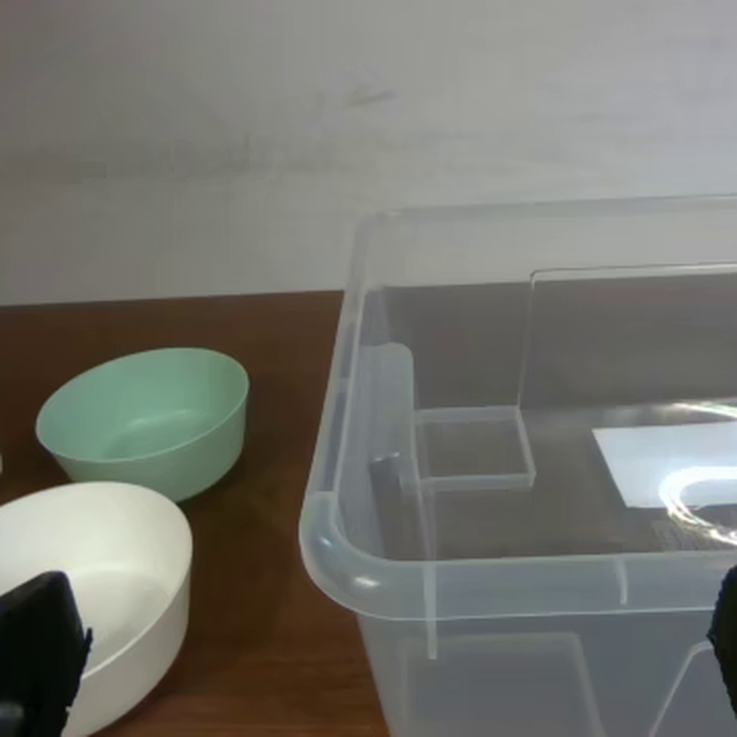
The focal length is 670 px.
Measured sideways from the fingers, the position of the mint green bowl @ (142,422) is 17 cm left.
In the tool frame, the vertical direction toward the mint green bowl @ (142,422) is down.
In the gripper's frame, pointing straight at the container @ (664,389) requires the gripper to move down.
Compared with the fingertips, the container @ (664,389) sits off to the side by 16 cm right.
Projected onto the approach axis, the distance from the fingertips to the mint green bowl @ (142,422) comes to 30 cm.
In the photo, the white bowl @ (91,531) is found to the left of the gripper.
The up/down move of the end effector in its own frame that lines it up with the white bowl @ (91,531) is 14 cm down.
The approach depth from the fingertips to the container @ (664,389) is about 30 cm.
